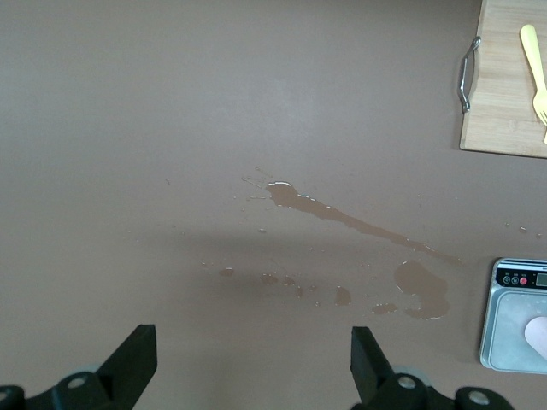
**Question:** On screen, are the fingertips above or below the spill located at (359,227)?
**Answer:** below

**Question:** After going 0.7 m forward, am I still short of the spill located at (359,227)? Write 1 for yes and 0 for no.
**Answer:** 0

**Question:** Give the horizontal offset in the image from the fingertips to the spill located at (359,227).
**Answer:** 0.153 m to the right

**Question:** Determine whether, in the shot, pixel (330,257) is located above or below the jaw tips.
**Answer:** above

